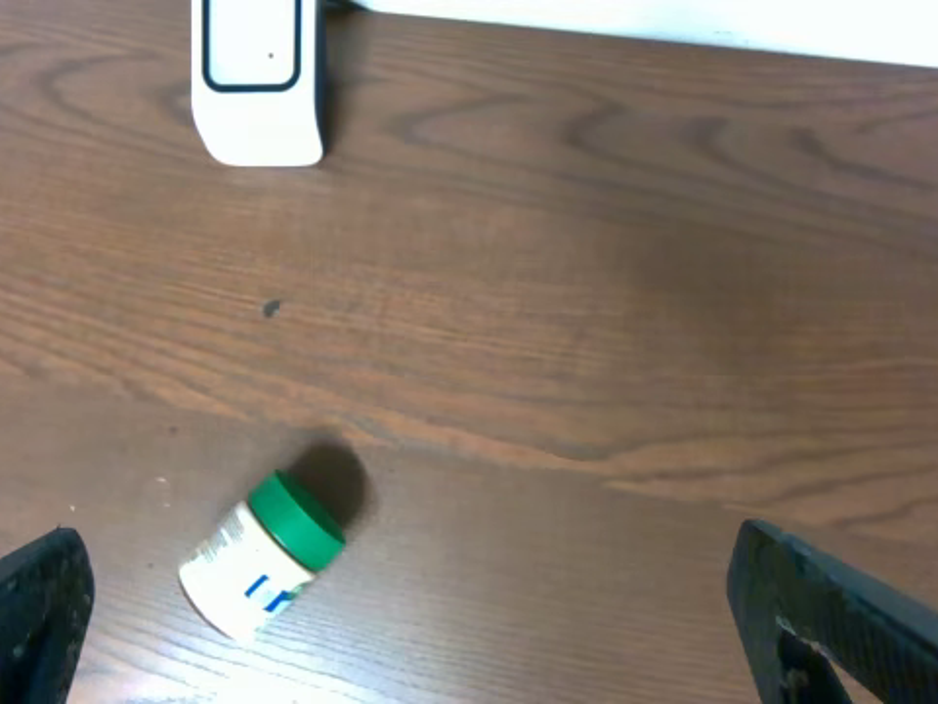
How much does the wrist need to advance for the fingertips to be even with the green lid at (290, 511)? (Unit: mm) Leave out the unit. 231
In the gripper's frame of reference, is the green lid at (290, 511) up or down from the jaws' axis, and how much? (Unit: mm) down: 173
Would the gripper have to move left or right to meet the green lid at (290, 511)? left
